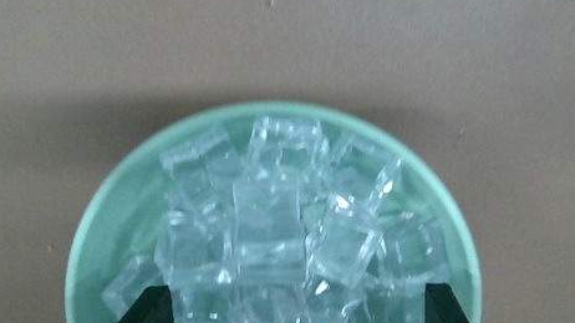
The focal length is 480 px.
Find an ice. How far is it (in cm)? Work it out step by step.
Pixel: (141, 273)
Edge pixels: (106, 304), (154, 264)
Size in pixels = sqrt((154 - 106)**2 + (304 - 264)**2) = 62 px
True size ~ 2.0 cm
Distance = focal length * true size / size in pixels = 480 * 2.0 / 62 = 15.5 cm
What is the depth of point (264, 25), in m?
0.20
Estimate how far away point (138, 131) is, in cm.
20.0
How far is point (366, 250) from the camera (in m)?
0.17
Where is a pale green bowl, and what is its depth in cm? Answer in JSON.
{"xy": [121, 215], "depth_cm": 15.9}
